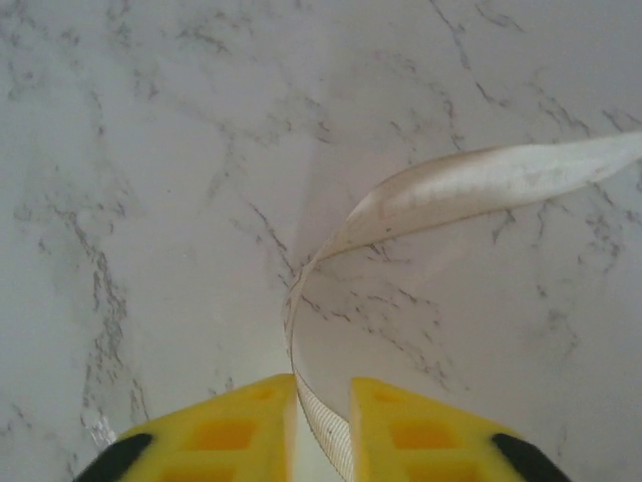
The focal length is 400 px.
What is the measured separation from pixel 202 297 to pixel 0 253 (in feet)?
0.24

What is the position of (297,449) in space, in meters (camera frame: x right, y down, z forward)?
(-0.007, 0.059, 0.113)

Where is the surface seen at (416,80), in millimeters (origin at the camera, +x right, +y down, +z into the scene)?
(34, -58, 139)

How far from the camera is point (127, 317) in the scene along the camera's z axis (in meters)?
0.12

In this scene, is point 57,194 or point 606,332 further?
point 57,194

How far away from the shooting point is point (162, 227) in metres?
0.13

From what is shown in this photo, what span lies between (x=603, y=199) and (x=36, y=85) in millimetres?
204

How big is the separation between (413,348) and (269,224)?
6.0 cm

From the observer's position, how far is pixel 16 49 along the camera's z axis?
0.15m

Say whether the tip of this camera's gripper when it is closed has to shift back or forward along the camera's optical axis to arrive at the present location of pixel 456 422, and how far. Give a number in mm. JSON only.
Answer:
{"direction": "back", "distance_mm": 25}

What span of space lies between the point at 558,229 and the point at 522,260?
1.6 centimetres

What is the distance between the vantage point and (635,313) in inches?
4.59

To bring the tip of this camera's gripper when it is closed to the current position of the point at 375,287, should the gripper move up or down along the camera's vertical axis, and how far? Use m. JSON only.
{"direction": "up", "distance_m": 0.023}

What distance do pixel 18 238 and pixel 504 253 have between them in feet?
0.53

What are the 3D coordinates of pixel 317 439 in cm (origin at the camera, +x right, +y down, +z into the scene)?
(-0.1, 5.6, 11.3)

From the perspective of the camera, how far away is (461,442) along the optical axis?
62 mm

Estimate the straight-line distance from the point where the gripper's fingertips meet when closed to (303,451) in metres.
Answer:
0.03

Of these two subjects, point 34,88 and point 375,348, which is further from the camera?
point 34,88

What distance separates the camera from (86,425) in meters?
0.12

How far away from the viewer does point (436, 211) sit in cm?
12.6

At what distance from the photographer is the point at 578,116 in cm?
13.2

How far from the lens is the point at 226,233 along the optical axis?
0.13 m

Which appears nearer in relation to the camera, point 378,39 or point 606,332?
point 606,332

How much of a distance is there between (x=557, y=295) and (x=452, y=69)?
8.4 centimetres

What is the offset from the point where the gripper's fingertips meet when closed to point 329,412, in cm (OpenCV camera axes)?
(0.2, 1.3, 2.2)
